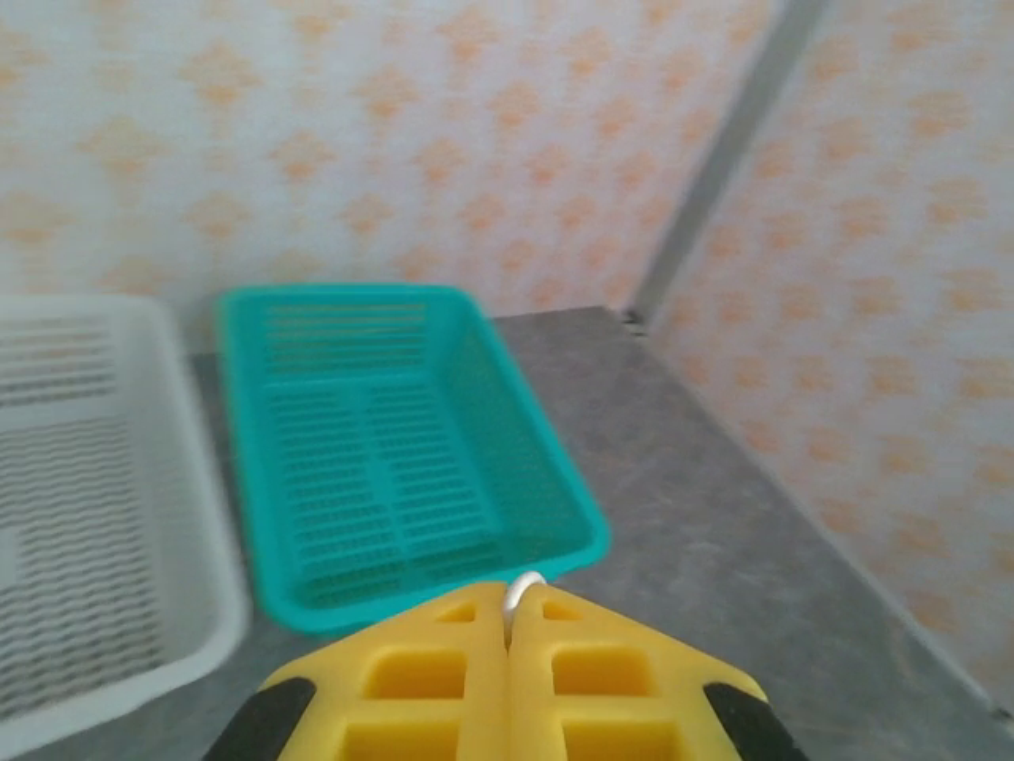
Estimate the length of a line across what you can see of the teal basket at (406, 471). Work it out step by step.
Actual size ≈ 26.6 cm
Opposite edges: (238, 473), (535, 399)
Apparent size = √((535 - 238)² + (473 - 399)²) = 306 px
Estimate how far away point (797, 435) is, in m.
0.83
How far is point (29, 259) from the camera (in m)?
0.51
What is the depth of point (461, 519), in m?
0.59
